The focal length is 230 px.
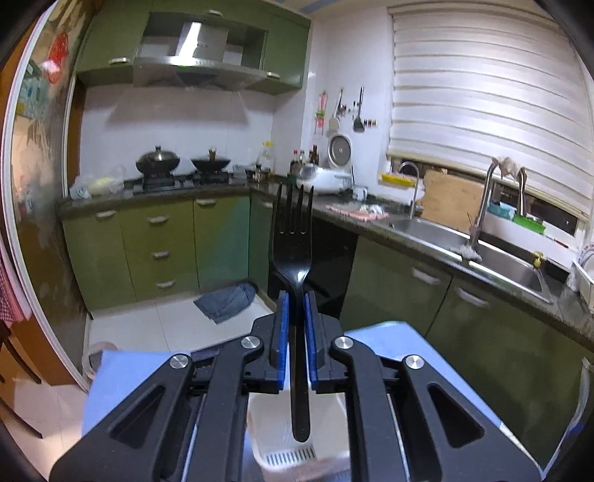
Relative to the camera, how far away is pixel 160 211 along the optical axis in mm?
1177

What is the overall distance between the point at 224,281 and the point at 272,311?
43.5cm

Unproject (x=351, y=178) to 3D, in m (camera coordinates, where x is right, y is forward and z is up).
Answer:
(0.372, 1.443, 0.422)

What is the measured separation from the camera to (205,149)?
1.702 metres

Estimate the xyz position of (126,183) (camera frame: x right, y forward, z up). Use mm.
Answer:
(-1228, 1290, 429)

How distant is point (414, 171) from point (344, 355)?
1.447 meters

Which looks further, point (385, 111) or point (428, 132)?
point (385, 111)

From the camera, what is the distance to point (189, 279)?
1472 mm

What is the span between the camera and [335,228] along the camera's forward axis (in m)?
0.969

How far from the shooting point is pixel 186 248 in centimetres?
137.0

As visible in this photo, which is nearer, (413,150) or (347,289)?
(347,289)

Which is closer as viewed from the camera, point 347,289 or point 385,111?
point 347,289

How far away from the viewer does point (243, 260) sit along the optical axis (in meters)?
1.702

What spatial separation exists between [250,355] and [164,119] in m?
1.939

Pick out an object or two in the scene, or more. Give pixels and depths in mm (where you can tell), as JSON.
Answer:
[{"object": "black plastic fork", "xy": [293, 237], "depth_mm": 133}, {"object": "steel range hood", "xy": [196, 63], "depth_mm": 999}, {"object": "blue cloth", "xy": [226, 300], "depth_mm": 1584}, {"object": "steel sink", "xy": [493, 255]}]

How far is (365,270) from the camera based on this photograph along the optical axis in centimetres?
87.5

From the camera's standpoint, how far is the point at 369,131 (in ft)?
4.368

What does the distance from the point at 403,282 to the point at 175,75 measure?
1802 millimetres
